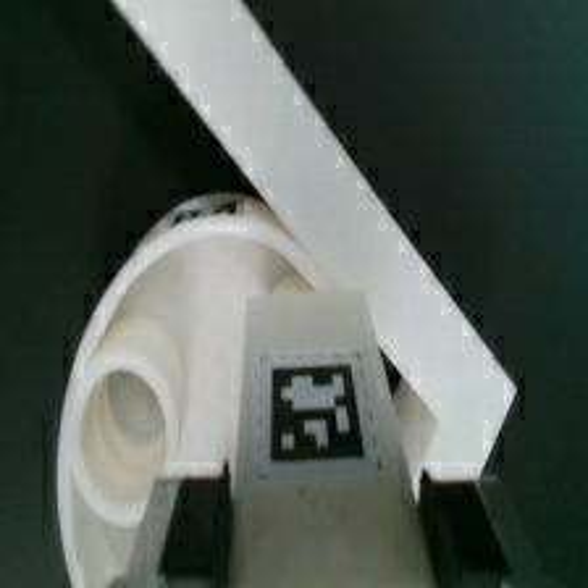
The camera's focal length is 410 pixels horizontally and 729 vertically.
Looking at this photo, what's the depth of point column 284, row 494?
Its depth is about 70 mm.
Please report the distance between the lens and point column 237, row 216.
About 122 mm from the camera.
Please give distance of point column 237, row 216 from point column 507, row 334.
Somewhere around 116 mm.
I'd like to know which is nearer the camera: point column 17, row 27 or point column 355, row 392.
point column 355, row 392
